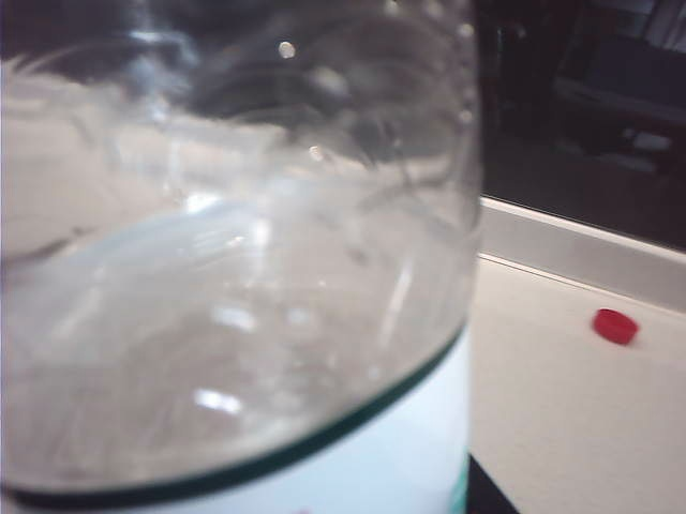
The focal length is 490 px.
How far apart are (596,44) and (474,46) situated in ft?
0.313

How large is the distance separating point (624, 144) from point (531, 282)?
0.141 meters

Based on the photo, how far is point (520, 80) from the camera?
0.418 meters

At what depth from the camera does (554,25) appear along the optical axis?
395mm

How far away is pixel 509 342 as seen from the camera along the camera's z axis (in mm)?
352

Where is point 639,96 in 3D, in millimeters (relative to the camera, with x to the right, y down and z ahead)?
(236, -129, 399)

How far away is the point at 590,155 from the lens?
42.7 cm

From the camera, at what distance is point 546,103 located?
1.377 ft

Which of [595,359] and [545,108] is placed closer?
[595,359]

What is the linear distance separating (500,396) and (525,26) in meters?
0.298

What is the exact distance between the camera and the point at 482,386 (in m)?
0.300

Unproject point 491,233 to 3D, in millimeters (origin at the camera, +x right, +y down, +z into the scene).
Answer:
(135, -20, 464)

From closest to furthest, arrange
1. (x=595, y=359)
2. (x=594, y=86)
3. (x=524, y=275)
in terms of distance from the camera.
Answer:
1. (x=595, y=359)
2. (x=594, y=86)
3. (x=524, y=275)

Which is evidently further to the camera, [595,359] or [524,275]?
[524,275]

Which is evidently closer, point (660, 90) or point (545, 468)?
point (545, 468)

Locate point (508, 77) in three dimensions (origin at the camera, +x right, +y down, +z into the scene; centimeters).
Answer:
(13.7, -15.3, 42.0)

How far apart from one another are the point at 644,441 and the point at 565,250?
200mm

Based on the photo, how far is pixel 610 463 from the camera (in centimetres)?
26.6

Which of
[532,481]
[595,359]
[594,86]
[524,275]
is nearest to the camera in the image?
[532,481]

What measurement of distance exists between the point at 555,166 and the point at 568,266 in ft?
0.306

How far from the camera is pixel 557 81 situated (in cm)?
41.1

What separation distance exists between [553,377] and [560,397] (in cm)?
2.1

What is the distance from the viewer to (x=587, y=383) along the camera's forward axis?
0.327m
